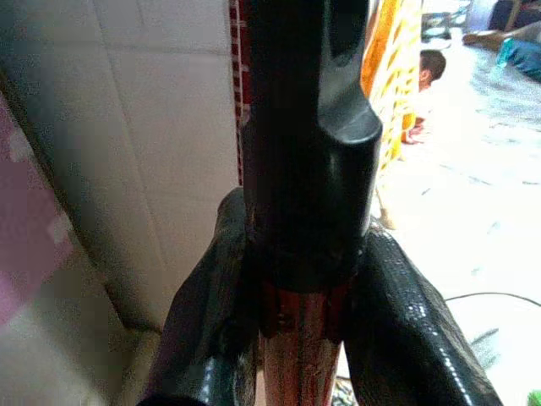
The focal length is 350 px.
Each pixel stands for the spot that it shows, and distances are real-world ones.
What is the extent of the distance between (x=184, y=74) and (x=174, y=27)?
0.179 feet

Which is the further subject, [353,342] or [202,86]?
[202,86]

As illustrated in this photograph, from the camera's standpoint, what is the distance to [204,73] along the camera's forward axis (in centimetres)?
42.8

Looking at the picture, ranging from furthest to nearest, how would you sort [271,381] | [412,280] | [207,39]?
[207,39]
[271,381]
[412,280]

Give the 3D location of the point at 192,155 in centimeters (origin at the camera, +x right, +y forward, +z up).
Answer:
(-12.1, 51.4, 7.2)

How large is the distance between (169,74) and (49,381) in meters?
0.508

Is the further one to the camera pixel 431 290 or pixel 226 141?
pixel 226 141

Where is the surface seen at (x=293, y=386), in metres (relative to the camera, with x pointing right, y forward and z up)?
(0.005, 0.087, -0.046)

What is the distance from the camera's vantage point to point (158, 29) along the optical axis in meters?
0.406

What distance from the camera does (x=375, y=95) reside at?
1046 mm

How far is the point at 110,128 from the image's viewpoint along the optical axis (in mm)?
518

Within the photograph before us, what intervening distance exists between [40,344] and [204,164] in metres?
0.363

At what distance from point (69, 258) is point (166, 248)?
17.0 cm

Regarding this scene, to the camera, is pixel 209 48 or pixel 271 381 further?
pixel 209 48

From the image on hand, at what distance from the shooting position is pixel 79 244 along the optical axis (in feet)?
1.890

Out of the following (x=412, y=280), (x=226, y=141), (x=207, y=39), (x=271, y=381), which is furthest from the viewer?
(x=226, y=141)

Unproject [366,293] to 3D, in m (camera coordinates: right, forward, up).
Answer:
(0.017, 0.063, -0.017)

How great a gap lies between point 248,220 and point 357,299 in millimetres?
26

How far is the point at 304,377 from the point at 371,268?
37 millimetres

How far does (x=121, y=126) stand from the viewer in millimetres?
511

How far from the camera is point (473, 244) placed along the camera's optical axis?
1165 mm

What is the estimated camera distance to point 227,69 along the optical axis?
41.8 cm

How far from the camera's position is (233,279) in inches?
2.45
